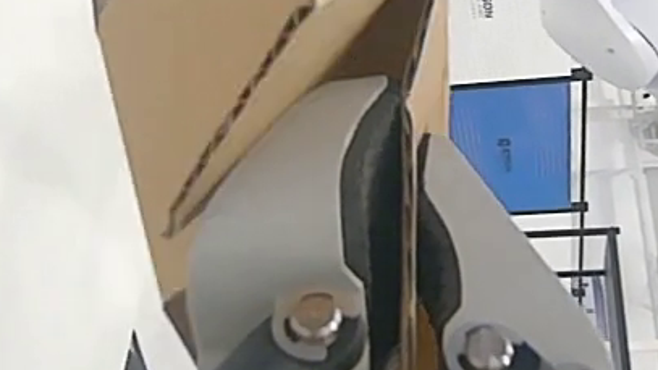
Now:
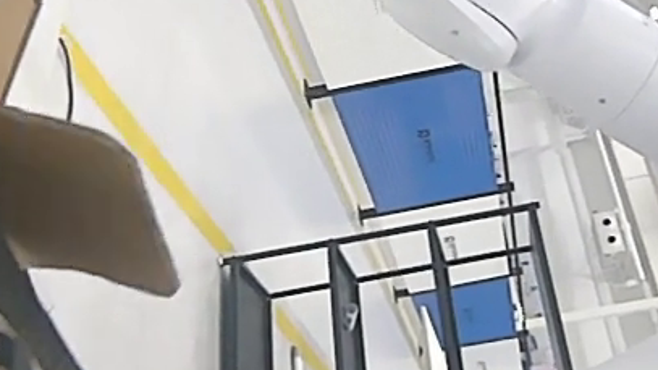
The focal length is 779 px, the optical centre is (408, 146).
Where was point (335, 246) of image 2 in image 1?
hidden
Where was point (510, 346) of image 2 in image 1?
hidden
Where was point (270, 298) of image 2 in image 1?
hidden
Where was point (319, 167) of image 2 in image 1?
hidden
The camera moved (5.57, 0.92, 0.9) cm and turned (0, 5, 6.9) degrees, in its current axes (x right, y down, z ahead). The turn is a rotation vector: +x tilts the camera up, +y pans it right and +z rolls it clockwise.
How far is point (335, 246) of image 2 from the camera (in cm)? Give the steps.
Same point in image 1: hidden, so can't triangulate
Estimated depth ≈ 265.1 cm
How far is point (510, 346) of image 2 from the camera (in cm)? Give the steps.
Same point in image 1: hidden, so can't triangulate
Estimated depth ≈ 376.1 cm
